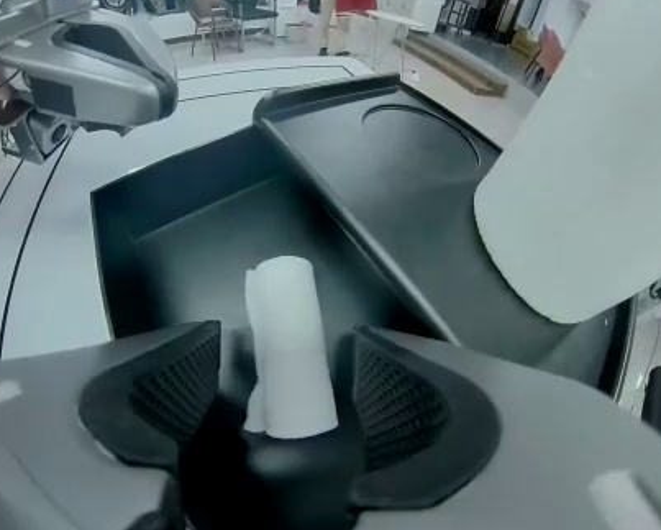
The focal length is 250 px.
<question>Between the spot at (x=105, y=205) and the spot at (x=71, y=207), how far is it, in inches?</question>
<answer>4.5 in</answer>
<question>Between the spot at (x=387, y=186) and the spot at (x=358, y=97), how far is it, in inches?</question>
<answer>3.5 in</answer>
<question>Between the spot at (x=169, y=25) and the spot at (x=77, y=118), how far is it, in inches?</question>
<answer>174.6 in</answer>
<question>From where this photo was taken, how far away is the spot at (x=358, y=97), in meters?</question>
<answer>0.156 m</answer>
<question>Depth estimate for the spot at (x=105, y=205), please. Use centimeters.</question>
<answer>10.7 cm</answer>
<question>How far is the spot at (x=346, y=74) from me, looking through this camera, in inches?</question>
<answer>13.2 in</answer>
